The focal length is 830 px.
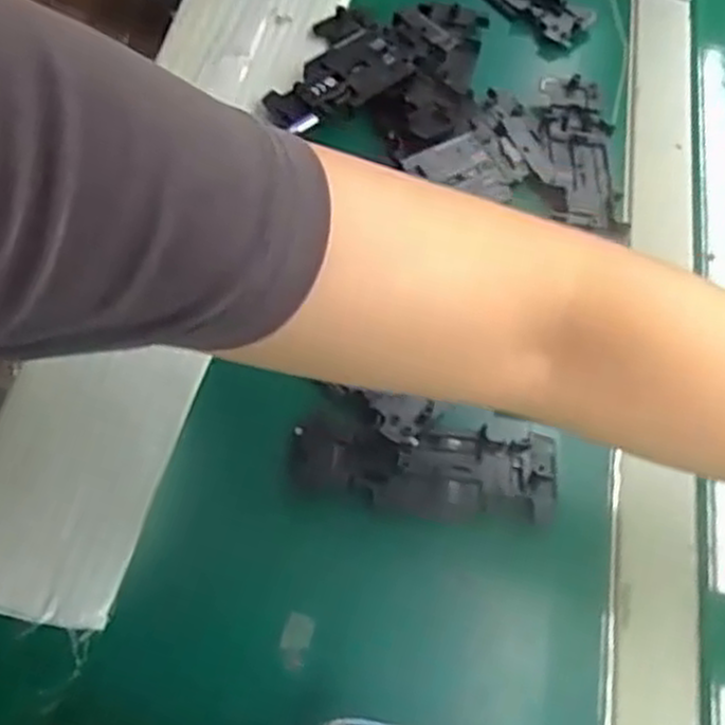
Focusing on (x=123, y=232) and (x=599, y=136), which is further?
(x=599, y=136)

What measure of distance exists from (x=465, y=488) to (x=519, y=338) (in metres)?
0.14

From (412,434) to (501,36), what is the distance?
310 millimetres

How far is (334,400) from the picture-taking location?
1.360ft

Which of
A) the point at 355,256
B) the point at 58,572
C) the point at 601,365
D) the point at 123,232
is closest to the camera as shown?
the point at 123,232

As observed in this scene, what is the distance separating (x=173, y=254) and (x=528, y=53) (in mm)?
407

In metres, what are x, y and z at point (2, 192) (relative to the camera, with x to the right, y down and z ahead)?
(-0.086, -0.041, 0.202)

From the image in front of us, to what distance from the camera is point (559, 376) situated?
0.29 meters

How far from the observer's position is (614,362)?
11.34 inches

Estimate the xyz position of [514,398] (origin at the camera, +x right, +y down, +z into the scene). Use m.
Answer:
(0.057, 0.013, 0.309)

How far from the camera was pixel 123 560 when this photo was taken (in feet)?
1.21

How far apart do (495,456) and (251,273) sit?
0.21 m

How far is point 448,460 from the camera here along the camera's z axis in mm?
408

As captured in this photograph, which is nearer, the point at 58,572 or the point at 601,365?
the point at 601,365

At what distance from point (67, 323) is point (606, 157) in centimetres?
39.1

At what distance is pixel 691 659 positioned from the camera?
386 millimetres

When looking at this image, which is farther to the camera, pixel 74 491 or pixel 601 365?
pixel 74 491

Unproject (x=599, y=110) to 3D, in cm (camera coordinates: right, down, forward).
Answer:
(15.0, -15.9, 52.4)

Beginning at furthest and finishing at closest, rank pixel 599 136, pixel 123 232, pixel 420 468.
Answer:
pixel 599 136
pixel 420 468
pixel 123 232

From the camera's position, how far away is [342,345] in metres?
0.28

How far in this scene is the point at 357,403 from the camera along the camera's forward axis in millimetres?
413

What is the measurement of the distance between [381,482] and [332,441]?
0.03 metres

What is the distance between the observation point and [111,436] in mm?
386
